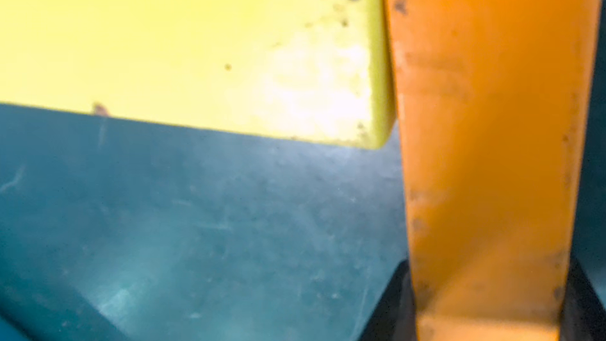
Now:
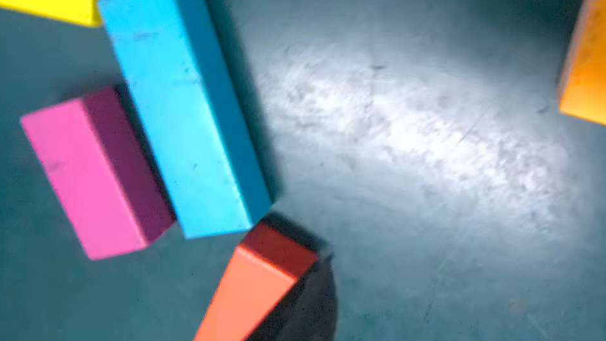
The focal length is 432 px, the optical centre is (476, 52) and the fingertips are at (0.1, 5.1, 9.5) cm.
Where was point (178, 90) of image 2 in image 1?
out of view
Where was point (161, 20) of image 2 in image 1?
out of view
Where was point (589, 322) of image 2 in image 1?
out of view
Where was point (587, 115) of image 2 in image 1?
out of view
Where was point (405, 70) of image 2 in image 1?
[212, 340]
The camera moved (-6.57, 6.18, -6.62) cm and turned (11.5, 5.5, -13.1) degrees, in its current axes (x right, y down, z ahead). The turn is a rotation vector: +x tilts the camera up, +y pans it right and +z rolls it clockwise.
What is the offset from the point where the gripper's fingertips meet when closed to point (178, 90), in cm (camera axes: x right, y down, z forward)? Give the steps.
In image 1: out of view, so can't triangulate
Depth by eye ≈ 15.4 cm
Right of the camera = (x − centre x) × depth / focal length = (178 − 476) × 15.4 / 432 = -10.6 cm
Down from the camera = (y − centre y) × depth / focal length = (90 − 52) × 15.4 / 432 = 1.4 cm
Offset = (right, down, depth) − fingertips = (-10.6, 1.4, 15.4) − (0.1, 5.1, 9.5) = (-10.7, -3.7, 5.9) cm
Between the fingers? no
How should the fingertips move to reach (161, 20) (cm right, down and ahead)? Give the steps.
In image 1: out of view, so can't triangulate
Depth by eye ≈ 14.8 cm
Right of the camera = (x − centre x) × depth / focal length = (161 − 476) × 14.8 / 432 = -10.8 cm
Down from the camera = (y − centre y) × depth / focal length = (20 − 52) × 14.8 / 432 = -1.1 cm
Offset = (right, down, depth) − fingertips = (-10.8, -1.1, 14.8) − (0.1, 5.1, 9.5) = (-10.9, -6.2, 5.3) cm
Between the fingers? no
